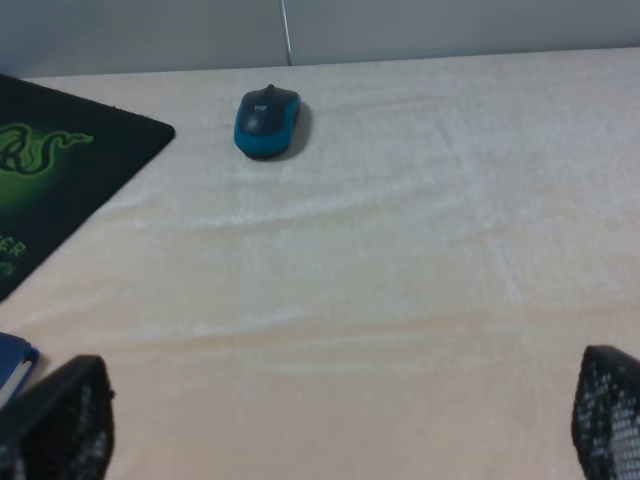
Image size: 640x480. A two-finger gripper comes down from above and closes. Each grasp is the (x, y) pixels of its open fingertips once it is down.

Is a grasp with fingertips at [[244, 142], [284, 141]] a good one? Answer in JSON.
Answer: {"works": false, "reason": "too_narrow"}

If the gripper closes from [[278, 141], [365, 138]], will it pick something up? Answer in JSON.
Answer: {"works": false, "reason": "finger_hits_object"}

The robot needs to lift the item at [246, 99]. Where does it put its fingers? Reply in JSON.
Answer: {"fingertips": [[231, 125], [306, 128]]}

